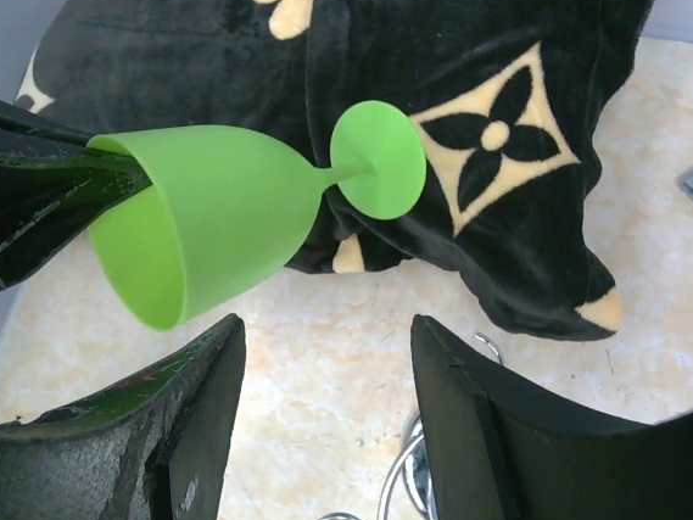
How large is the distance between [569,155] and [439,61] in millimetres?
127

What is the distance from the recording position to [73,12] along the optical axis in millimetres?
491

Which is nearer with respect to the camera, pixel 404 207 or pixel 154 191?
pixel 154 191

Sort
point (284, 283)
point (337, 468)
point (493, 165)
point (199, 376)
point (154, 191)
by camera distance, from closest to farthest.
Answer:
point (199, 376)
point (154, 191)
point (493, 165)
point (337, 468)
point (284, 283)

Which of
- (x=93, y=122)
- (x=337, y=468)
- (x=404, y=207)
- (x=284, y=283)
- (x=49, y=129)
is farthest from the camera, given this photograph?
(x=284, y=283)

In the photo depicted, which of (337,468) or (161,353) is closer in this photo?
(337,468)

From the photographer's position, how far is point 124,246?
23.1 centimetres

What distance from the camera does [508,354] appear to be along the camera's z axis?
506 mm

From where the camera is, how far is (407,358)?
528 millimetres

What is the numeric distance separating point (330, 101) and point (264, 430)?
0.37m

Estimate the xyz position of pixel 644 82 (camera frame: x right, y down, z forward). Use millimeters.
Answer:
(336, -200, 534)

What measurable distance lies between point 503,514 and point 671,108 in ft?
1.96

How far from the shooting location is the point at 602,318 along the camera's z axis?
1.300 feet

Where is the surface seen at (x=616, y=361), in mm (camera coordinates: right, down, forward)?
(274, 102, 482)

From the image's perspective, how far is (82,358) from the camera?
61.9 cm

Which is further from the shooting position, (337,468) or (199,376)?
(337,468)

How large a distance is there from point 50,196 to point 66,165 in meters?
0.02

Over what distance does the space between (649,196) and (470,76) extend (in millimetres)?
281

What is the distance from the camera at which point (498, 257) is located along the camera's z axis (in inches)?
15.20

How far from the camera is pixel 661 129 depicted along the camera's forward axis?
0.52 metres

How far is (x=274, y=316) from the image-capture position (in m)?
0.57

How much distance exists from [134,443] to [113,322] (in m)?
0.62

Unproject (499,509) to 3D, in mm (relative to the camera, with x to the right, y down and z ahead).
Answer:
(23, 38, 72)
